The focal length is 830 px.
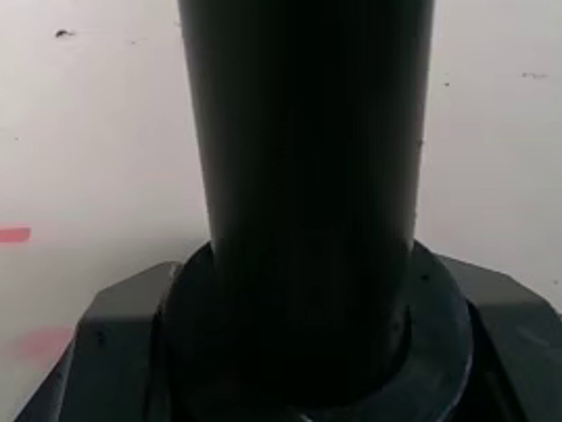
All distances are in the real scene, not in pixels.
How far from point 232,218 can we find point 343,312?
1.1 centimetres

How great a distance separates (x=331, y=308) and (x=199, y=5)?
2.5 centimetres

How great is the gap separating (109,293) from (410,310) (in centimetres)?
2.9

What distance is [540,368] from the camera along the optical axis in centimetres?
7.0

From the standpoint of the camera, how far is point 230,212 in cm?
6.3

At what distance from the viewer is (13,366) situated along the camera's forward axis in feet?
0.314

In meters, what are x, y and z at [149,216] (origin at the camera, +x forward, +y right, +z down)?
(0.111, -0.018, 0.001)

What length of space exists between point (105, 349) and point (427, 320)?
0.093ft

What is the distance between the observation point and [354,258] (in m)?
0.062

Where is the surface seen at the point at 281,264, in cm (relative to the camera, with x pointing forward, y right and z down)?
(6.2, 0.0, 0.4)

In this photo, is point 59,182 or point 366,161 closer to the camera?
point 366,161

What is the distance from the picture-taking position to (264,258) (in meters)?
0.063

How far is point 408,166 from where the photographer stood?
0.061 metres

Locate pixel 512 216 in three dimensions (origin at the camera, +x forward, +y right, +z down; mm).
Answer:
(113, 31, 1)

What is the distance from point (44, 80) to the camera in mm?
128

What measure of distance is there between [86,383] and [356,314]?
2.3 cm

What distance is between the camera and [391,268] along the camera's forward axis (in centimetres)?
6.5

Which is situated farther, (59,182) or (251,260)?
(59,182)

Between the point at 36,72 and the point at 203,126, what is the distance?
0.079 m

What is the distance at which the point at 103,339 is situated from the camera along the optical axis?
0.238ft
